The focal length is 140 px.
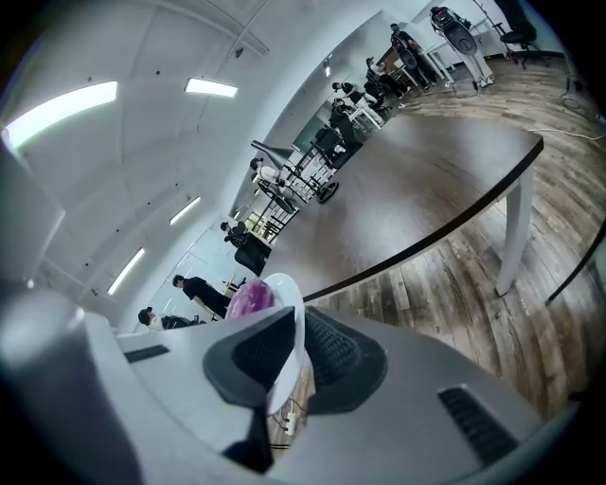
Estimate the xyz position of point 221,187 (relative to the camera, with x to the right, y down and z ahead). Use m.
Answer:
(-2.877, -1.861, 4.556)

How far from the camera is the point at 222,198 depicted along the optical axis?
498.3 centimetres

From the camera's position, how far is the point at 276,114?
113.92 inches

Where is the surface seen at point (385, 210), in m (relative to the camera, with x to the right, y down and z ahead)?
(0.201, -0.068, 0.311)

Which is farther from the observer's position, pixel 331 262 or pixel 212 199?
pixel 212 199

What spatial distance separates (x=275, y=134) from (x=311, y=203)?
472.3 cm

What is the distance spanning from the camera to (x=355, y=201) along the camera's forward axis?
463mm

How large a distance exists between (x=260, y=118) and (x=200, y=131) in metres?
1.555

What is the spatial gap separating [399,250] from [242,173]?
4.978 metres

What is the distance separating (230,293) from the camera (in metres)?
3.938

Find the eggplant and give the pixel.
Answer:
(249, 297)

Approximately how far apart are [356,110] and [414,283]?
402.4cm

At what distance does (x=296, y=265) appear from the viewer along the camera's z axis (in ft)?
1.853

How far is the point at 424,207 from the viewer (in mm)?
218

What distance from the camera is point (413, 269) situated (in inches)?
32.65

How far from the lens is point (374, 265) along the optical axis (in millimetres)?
255

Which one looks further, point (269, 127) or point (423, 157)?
point (269, 127)

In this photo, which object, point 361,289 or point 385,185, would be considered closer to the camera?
point 385,185
